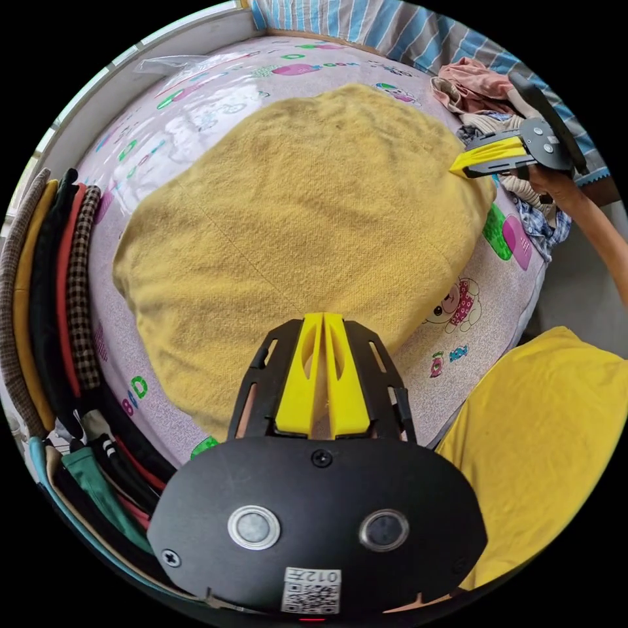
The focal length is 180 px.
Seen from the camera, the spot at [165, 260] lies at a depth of 18.7 cm.
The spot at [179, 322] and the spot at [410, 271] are 29.3 cm apart.
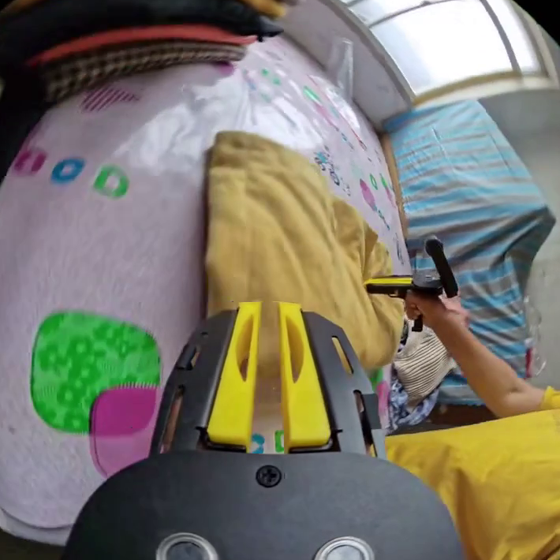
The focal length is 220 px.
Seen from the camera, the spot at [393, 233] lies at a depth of 128.7 cm.
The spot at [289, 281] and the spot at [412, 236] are 153.6 cm apart.
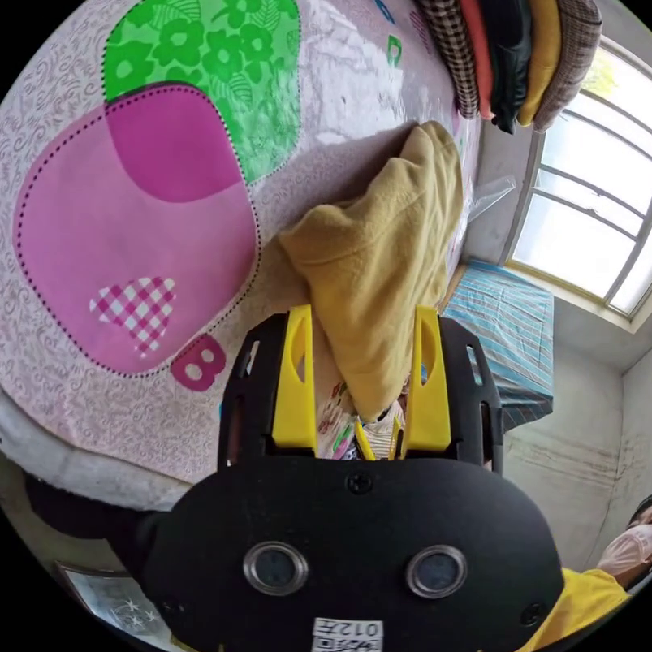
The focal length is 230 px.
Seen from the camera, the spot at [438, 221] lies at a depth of 30.8 cm.
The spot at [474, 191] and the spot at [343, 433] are 199.1 cm apart.
